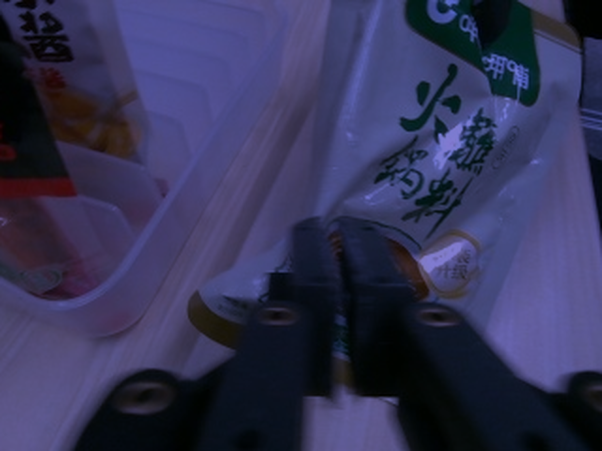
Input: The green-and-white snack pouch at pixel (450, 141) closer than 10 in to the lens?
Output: yes
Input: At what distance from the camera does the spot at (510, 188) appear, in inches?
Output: 7.1 in
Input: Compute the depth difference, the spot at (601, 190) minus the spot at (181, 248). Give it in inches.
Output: 4.2 in
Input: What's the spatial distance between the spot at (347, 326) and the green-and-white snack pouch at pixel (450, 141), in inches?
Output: 4.1 in
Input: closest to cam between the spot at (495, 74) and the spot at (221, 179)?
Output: the spot at (495, 74)
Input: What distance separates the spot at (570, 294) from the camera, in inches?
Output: 8.1 in
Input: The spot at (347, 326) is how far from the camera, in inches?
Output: 3.3 in
